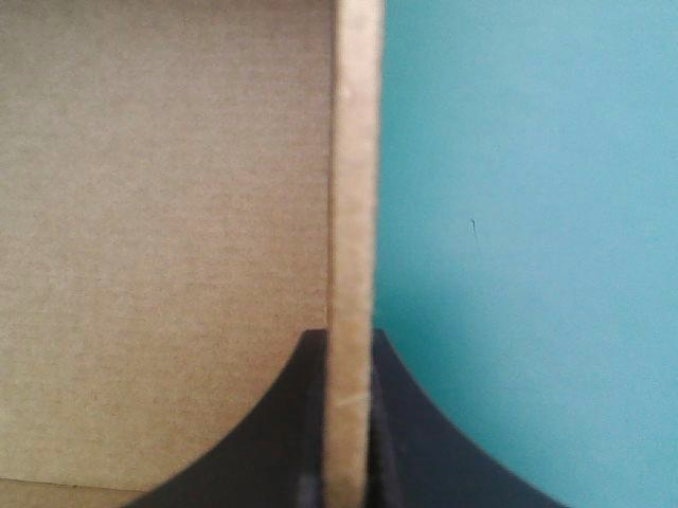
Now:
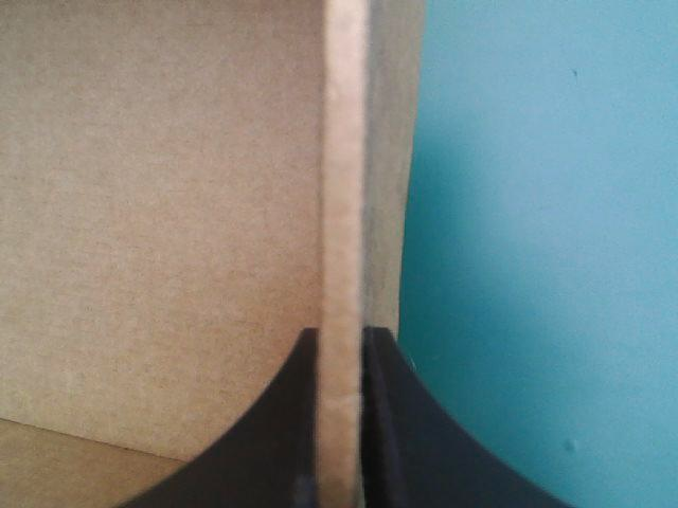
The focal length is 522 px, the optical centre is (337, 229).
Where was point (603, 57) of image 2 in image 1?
[493, 214]
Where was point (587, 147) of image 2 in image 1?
[478, 275]
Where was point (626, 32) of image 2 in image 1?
[510, 199]
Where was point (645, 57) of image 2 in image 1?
[521, 218]
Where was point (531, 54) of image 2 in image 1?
[446, 206]
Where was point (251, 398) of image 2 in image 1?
[210, 411]
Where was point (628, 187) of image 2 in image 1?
[504, 306]
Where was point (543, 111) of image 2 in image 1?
[451, 246]
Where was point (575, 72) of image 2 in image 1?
[474, 222]
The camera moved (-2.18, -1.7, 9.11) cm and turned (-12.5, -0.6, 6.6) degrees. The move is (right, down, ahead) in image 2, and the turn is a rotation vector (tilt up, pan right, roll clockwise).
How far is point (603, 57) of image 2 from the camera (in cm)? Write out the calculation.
Same point in image 1: (493, 214)
Lens distortion: small
Without the rotation = (493, 214) rotated by (12.5, 0.6, -6.6) degrees = (495, 78)
Shift in x = 495 − 603 = -108 px
Pixels from centre = 495 − 337 = 158 px
Depth = (focal length × move right − pixels from centre × move ahead) / shift = (522 × (-2.18) − 158 × 9.11) / (-108) = (-1137.96 − 1439.38) / (-108) = -2577.34 / (-108) = 23.9 cm
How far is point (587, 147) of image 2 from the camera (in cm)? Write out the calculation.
Same point in image 1: (478, 275)
Lens distortion: small
Without the rotation = (478, 275) rotated by (12.5, 0.6, -6.6) degrees = (483, 144)
Shift in x = 483 − 587 = -104 px
Pixels from centre = 483 − 337 = 146 px
Depth = (focal length × move right − pixels from centre × move ahead) / shift = (522 × (-2.18) − 146 × 9.11) / (-104) = (-1137.96 − 1330.06) / (-104) = -2468.02 / (-104) = 23.7 cm
